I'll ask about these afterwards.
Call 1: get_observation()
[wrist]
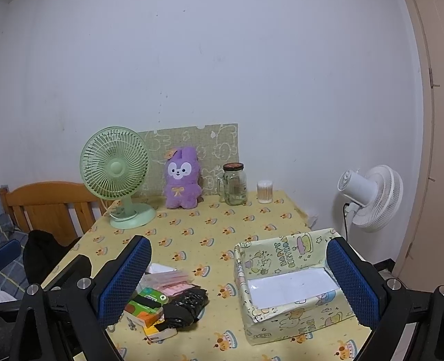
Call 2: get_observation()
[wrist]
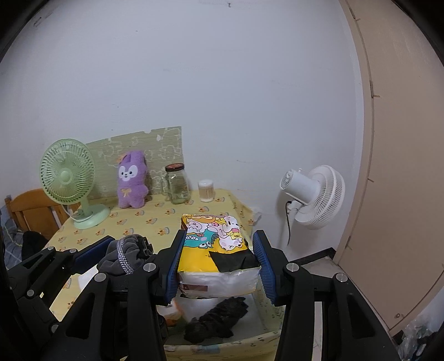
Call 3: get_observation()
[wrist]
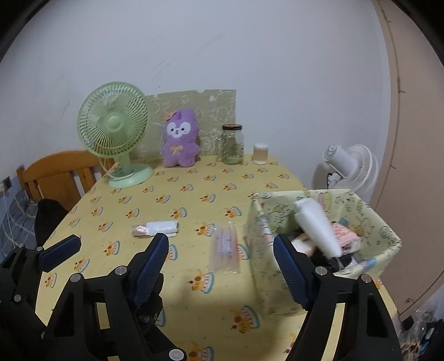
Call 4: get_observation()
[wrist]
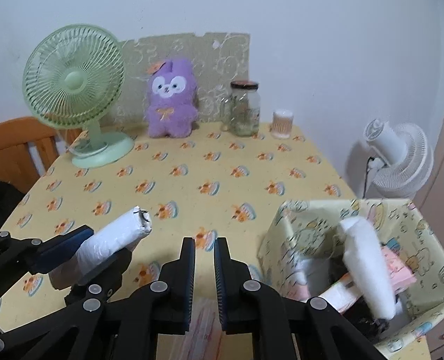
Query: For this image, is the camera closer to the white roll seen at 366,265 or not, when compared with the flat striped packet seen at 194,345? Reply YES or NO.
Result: YES.
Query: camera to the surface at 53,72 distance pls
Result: 26.9 cm.
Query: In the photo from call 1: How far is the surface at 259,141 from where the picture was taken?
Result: 81.6 cm.
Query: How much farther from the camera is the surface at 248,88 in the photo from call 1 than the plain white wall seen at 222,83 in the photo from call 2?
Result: 15.8 cm.
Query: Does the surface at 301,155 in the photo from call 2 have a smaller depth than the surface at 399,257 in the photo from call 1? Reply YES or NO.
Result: YES.
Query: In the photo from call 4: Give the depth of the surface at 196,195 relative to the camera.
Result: 36.3 cm.
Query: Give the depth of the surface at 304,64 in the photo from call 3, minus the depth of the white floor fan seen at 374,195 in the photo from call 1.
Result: -13.4 cm.
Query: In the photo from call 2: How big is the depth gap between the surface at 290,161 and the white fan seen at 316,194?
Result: 15.2 cm.
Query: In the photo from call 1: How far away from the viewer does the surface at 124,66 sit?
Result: 70.8 cm.
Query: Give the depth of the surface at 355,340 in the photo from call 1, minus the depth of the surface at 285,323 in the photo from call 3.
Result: 5.1 cm.
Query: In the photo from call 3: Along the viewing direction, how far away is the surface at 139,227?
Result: 30.2 cm.
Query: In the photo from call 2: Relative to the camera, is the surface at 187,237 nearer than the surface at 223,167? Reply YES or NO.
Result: YES.
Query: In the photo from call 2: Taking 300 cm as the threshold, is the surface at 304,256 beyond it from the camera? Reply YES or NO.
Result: NO.
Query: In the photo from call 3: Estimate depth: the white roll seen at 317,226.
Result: 15.8 cm.
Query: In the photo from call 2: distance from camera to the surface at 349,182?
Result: 88.9 cm.
